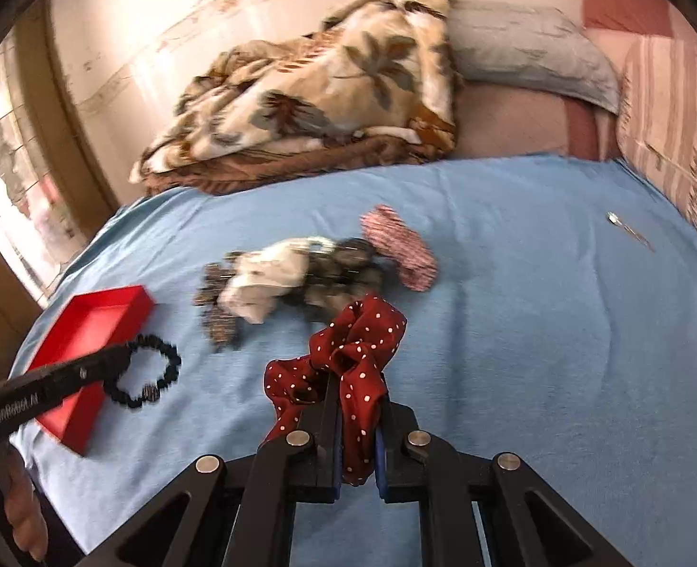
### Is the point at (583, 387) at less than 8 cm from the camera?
No

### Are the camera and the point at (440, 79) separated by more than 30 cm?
Yes

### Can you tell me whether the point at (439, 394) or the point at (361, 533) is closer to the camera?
point at (361, 533)

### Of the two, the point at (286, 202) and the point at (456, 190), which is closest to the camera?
point at (456, 190)

